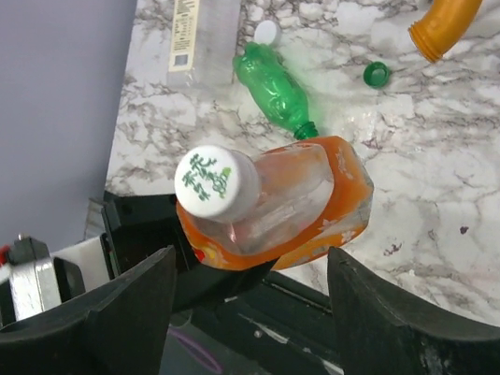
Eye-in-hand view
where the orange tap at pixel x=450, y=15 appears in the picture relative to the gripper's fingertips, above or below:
above
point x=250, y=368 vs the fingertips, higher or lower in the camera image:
lower
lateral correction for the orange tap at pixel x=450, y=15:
right
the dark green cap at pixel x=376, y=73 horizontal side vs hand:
right
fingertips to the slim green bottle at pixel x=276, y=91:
14.6 inches
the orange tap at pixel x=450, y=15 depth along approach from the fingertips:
3.0 inches
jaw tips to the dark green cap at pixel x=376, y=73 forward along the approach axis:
13.1 inches
